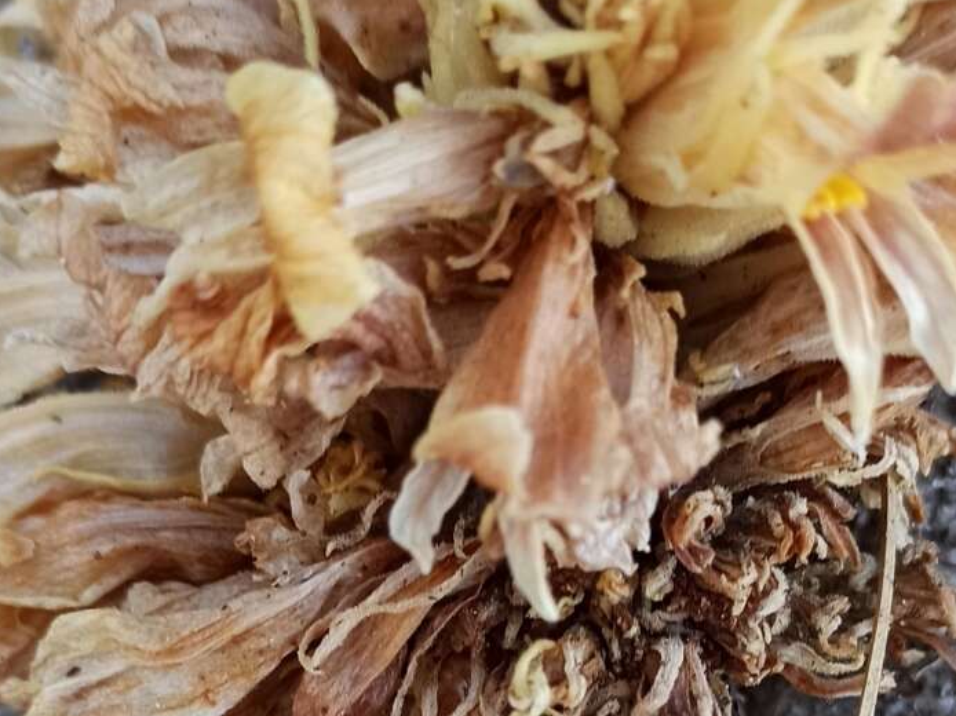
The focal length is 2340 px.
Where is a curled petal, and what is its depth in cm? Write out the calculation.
Pixel: (559, 417)
Edge pixels: (521, 588), (583, 214)
Size in pixels = √((583 - 521)² + (588 - 214)²) = 379 px
Physical size ≈ 2.1 cm
Distance from the camera = focal length · physical size / size in pixels = 2340 · 2.1 / 379 = 13.0 cm
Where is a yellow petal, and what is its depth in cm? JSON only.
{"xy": [3, 461], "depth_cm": 15.5}
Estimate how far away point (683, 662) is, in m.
0.144
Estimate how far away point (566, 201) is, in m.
0.130
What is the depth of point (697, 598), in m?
0.144
